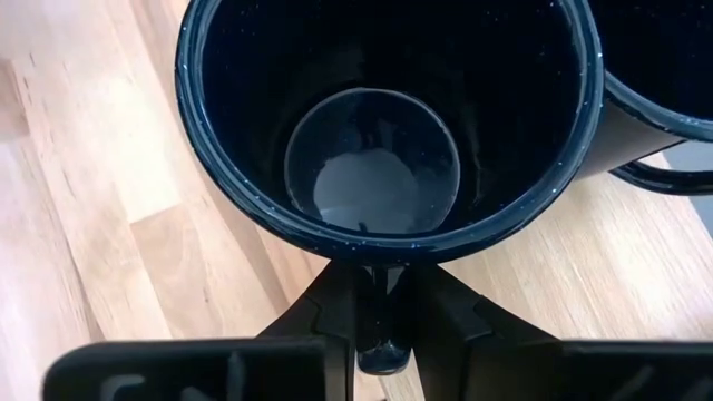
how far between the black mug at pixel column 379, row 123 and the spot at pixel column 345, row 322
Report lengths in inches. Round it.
Approximately 3 inches.
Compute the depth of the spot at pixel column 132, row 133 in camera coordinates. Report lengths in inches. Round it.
Depth: 12 inches.
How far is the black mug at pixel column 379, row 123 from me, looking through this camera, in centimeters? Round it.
The camera is 13 centimeters from the black mug at pixel column 379, row 123.
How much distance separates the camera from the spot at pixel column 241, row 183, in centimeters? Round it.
About 7 centimeters from the camera.
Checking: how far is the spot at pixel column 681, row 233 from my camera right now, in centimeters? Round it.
Somewhere near 38 centimeters.
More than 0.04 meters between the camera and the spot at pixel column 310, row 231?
Yes
